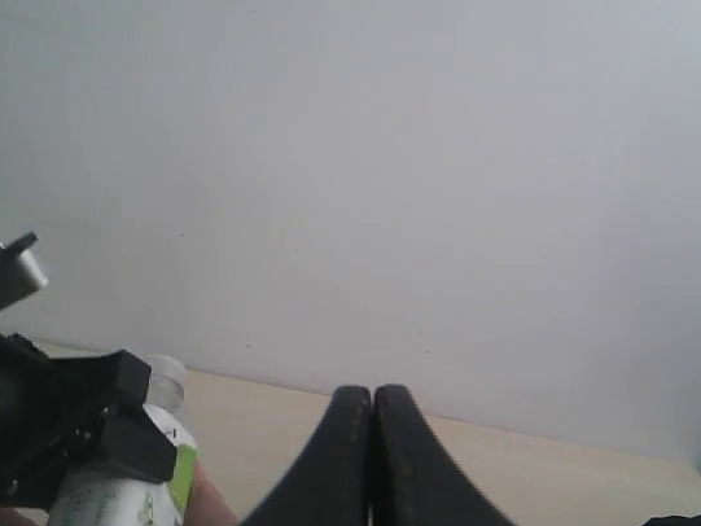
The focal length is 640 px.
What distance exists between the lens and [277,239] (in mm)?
692

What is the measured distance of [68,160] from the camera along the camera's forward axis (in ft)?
2.209

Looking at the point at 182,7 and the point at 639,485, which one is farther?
the point at 639,485

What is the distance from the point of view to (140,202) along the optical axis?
686 millimetres

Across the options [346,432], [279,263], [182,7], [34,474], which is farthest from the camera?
[279,263]

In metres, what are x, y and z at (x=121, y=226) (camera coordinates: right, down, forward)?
(-0.246, -0.040, 0.697)

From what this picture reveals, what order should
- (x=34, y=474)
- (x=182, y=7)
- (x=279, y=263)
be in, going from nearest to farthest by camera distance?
(x=34, y=474), (x=182, y=7), (x=279, y=263)

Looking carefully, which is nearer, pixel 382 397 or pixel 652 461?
pixel 382 397

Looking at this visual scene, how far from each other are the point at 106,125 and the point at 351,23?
267 millimetres

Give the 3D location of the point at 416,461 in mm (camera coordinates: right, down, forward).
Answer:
(9, 27, 88)

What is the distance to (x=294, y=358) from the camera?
747 millimetres

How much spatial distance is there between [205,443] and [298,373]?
0.151 m

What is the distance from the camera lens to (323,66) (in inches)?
24.42

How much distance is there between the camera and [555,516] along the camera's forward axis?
63.5cm

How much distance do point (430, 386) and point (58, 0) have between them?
21.91 inches

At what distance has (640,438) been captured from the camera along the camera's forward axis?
0.759m

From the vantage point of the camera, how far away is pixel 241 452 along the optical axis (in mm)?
635

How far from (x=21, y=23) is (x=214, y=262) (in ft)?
0.964

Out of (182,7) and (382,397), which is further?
(182,7)

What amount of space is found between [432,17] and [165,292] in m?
0.407

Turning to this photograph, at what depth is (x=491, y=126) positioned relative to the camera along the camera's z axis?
0.631m

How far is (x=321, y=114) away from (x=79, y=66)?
240 mm

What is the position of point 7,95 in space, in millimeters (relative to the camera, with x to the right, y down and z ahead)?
(-342, -168, 651)
